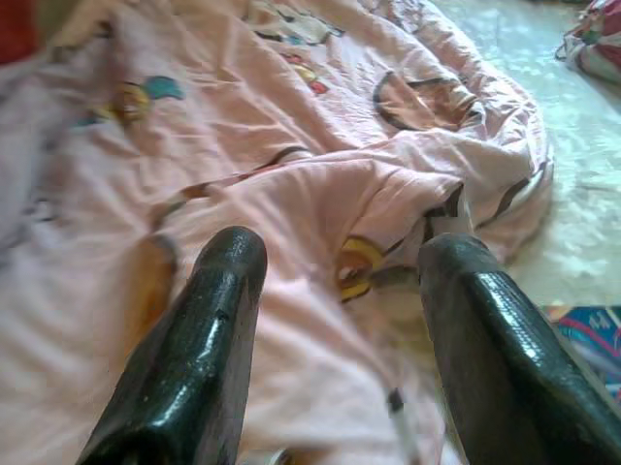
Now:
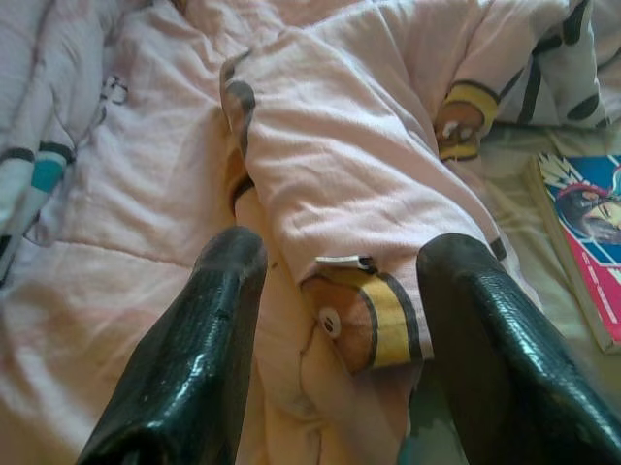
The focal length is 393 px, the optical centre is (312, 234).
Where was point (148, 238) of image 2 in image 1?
[49, 383]
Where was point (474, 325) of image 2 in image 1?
on the gripper
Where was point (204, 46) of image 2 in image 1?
[141, 168]
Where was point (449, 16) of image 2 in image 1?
[357, 184]
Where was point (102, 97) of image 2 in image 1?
[24, 213]
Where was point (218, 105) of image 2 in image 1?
[146, 234]
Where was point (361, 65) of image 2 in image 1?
[278, 222]
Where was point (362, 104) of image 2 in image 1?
[272, 268]
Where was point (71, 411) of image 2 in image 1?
out of view
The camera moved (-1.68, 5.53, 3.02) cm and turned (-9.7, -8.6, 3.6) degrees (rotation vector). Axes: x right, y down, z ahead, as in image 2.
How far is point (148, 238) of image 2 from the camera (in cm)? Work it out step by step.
In image 1: (49, 383)
Lens distortion: small
With the camera's turn undone = (49, 383) rotated by (9.7, 8.6, -3.6) degrees = (143, 315)
Parallax in y = 315 − 238 = 77 px
Pixels from centre = 315 − 234 = 81 px
Depth = (focal length × move down − pixels from centre × move ahead) / parallax = (393 × 5.53 − 81 × 3.02) / 77 = (2173.29 − 244.62) / 77 = 1928.67 / 77 = 25.0 cm
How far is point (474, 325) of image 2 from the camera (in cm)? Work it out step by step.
In image 1: it moves with the camera, so can't triangulate
Depth ≈ 6.8 cm
